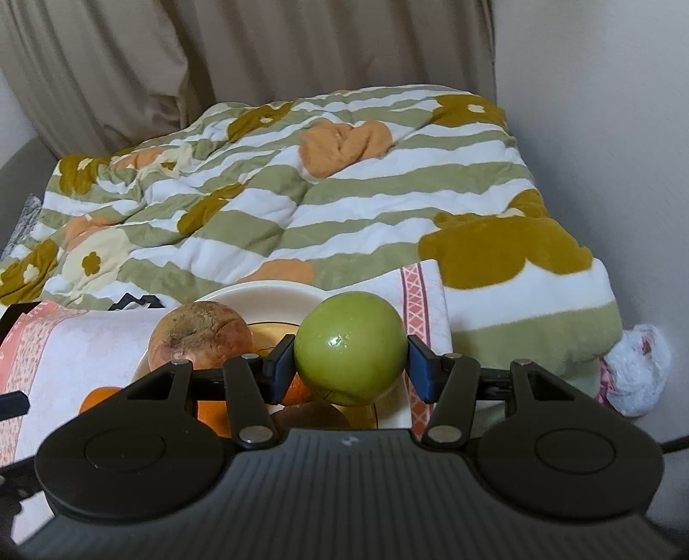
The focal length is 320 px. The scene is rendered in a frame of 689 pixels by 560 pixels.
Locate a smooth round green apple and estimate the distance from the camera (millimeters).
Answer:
[351,349], 114 millimeters

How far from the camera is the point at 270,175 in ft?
2.127

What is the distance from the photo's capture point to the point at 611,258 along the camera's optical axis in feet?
1.657

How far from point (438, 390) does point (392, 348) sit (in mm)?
26

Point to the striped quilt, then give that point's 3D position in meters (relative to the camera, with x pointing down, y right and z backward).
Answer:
(302, 185), at (-0.170, -0.098, -0.670)

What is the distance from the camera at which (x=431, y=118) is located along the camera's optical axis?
756mm

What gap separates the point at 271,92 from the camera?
46.18 inches

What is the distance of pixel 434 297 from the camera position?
235 mm

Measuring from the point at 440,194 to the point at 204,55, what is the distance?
107.9cm

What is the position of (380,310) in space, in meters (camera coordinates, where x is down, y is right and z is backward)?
(0.018, 0.013, -0.125)

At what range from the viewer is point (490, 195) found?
53.8cm

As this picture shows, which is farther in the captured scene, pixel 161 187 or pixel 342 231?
pixel 161 187

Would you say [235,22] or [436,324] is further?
[235,22]

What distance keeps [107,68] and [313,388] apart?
1.496 metres

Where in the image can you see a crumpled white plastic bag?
(637,371)

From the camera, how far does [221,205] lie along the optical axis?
642mm

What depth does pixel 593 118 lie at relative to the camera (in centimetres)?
46.8

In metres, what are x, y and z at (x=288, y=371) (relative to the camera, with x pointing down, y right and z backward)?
(0.041, -0.023, -0.120)

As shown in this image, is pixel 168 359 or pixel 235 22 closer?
pixel 168 359

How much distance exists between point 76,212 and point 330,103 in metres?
0.964
